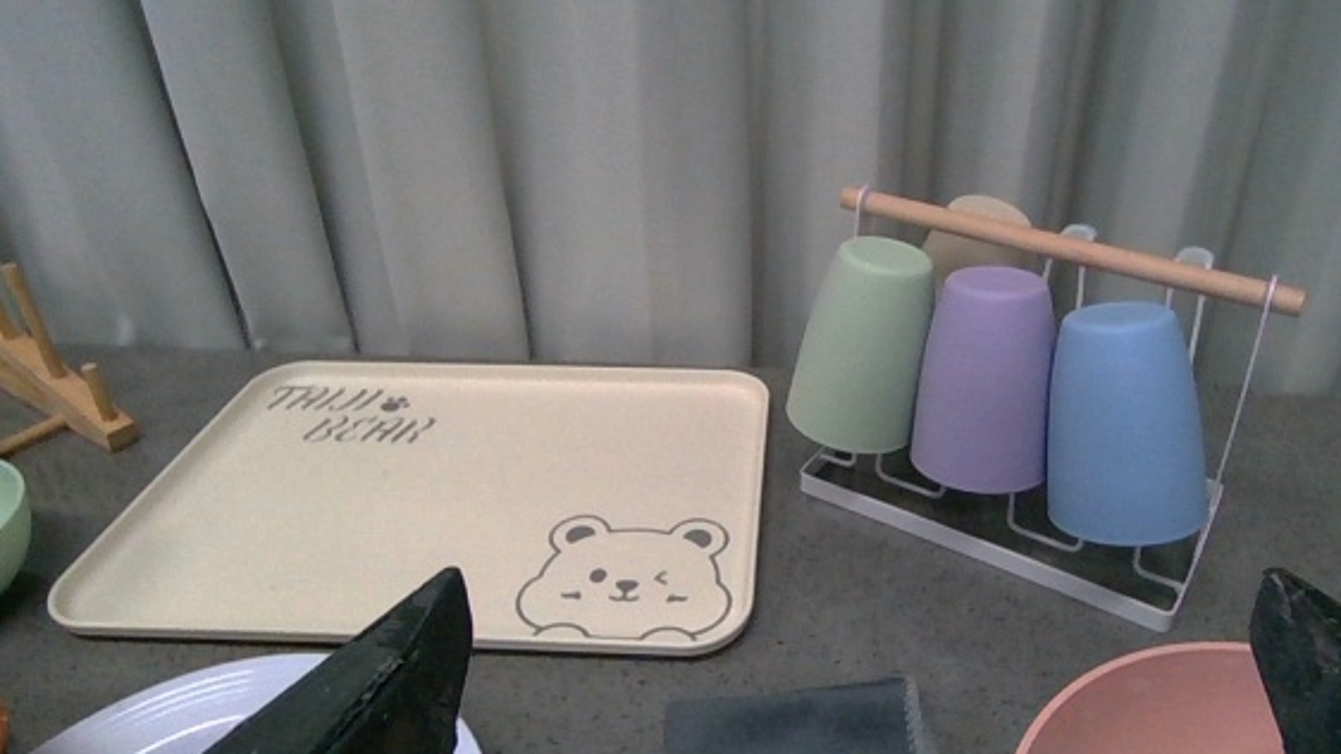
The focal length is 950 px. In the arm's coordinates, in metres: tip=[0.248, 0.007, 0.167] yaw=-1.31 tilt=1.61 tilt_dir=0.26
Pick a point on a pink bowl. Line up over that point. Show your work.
Pink bowl: pixel (1179, 714)
Spot straight below the gripper: below the image
Offset right in the image ≈ 0.149 m
Offset up in the image ≈ 0.186 m
Image right, in the arm's axes = (cos(yaw), sin(yaw)) = (cos(-1.31), sin(-1.31)) = (0.258, -0.966)
Image up, in the arm's axes = (-sin(yaw), cos(yaw)) = (0.966, 0.258)
Move = offset right * image right + offset up * image up = 0.149 * (0.258, -0.966) + 0.186 * (0.966, 0.258) = (0.218, -0.096) m
New position = tip + move = (0.248, 0.007) + (0.218, -0.096) = (0.466, -0.089) m
Length of the move = sqrt(0.218^2 + (-0.096)^2) = 0.238 m
Lined up already (within 0.02 m)? 0.238 >= 0.02, so no
